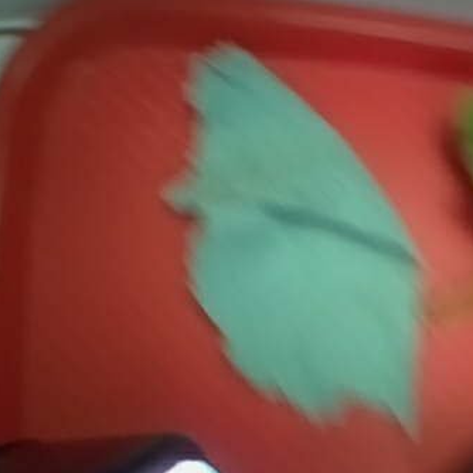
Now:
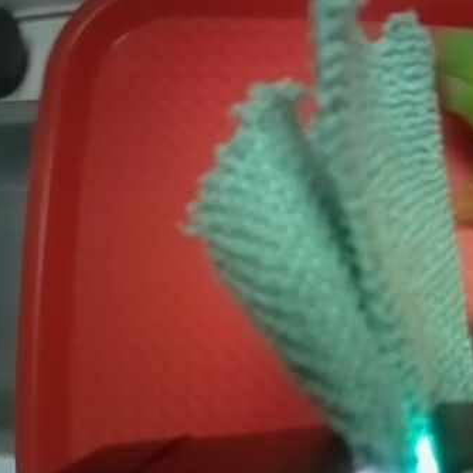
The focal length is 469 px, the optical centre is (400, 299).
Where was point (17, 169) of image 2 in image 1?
out of view
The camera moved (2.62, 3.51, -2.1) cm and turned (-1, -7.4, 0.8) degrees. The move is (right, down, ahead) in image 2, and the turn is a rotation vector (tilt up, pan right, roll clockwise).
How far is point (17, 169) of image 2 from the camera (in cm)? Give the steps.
In image 1: out of view, so can't triangulate
Depth ≈ 20.1 cm
